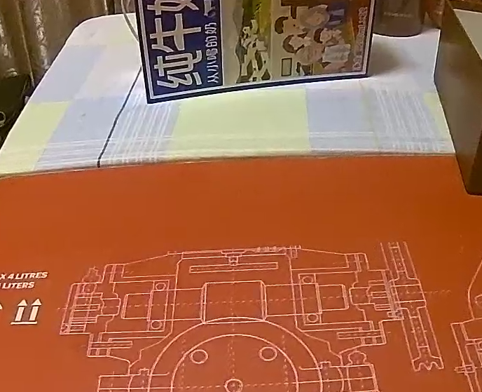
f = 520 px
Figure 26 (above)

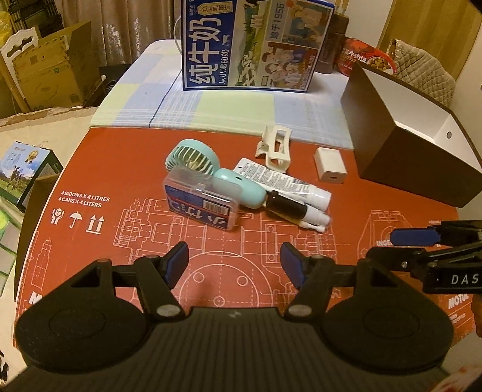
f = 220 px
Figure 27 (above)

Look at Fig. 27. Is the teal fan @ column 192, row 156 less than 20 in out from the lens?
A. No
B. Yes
B.
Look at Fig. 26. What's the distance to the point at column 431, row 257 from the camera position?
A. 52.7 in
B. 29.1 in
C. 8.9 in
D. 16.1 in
D.
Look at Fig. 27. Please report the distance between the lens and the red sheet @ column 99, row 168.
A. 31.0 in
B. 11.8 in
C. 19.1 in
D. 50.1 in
B.
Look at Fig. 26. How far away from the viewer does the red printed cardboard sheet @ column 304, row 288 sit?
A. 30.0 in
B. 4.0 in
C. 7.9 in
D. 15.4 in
D.
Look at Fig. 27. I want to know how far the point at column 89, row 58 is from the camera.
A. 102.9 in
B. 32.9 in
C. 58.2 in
B.
